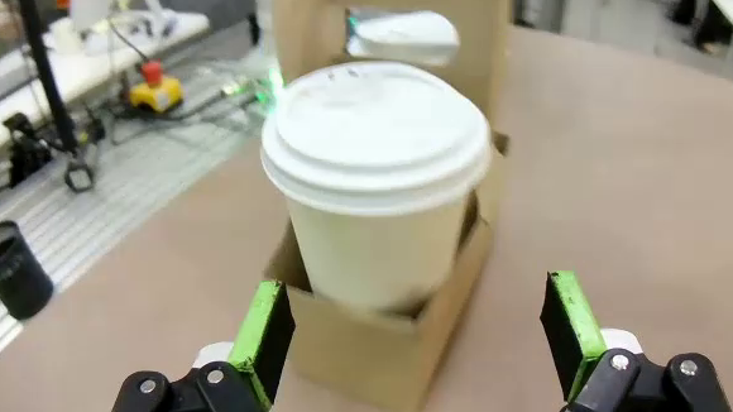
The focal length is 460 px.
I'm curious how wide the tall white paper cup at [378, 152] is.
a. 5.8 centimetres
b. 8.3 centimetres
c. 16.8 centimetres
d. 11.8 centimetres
b.
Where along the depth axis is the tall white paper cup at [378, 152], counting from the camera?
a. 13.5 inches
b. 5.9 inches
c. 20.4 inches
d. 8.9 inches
b.
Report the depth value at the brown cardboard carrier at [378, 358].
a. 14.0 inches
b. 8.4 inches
b.
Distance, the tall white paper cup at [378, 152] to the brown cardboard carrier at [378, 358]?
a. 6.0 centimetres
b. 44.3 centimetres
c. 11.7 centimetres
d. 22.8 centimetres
c.
